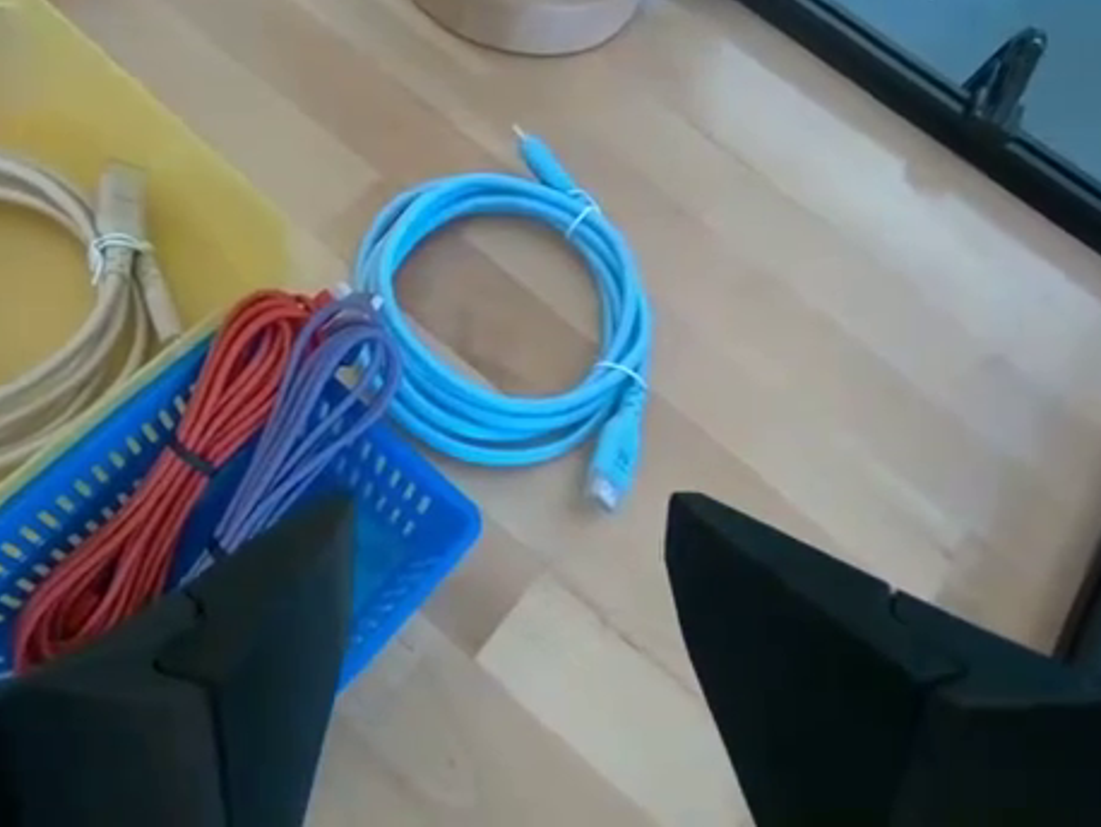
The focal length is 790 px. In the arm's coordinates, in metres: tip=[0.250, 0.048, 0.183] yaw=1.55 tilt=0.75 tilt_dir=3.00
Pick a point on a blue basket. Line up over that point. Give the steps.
Blue basket: pixel (400, 527)
Going straight down, the gripper lands at: (412, 638)
Offset right in the picture ≈ -0.006 m
Offset up in the picture ≈ 0.039 m
Picture right, in the arm's axes = (cos(yaw), sin(yaw)) = (cos(1.55), sin(1.55)) = (0.021, 1.000)
Picture up, in the arm's axes = (-sin(yaw), cos(yaw)) = (-1.000, 0.021)
Move = offset right × picture right + offset up × picture up = -0.006 × (0.021, 1.000) + 0.039 × (-1.000, 0.021) = (-0.039, -0.005) m
Target = tip + move = (0.250, 0.048) + (-0.039, -0.005) = (0.211, 0.043) m
Distance to move = √((-0.039)² + (-0.005)²) = 0.039 m
Lined up before moving (within 0.02 m)? 0.039 ≥ 0.02, so no
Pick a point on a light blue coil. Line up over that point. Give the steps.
Light blue coil: pixel (508, 323)
Going straight down, the gripper lands at: (412, 638)
Offset right in the picture ≈ 0.041 m
Offset up in the picture ≈ 0.137 m
Picture right, in the arm's axes = (cos(yaw), sin(yaw)) = (cos(1.55), sin(1.55)) = (0.021, 1.000)
Picture up, in the arm's axes = (-sin(yaw), cos(yaw)) = (-1.000, 0.021)
Move = offset right × picture right + offset up × picture up = 0.041 × (0.021, 1.000) + 0.137 × (-1.000, 0.021) = (-0.136, 0.044) m
Target = tip + move = (0.250, 0.048) + (-0.136, 0.044) = (0.114, 0.092) m
Distance to move = √((-0.136)² + 0.044²) = 0.143 m
Lined up before moving (within 0.02 m)? 0.143 ≥ 0.02, so no
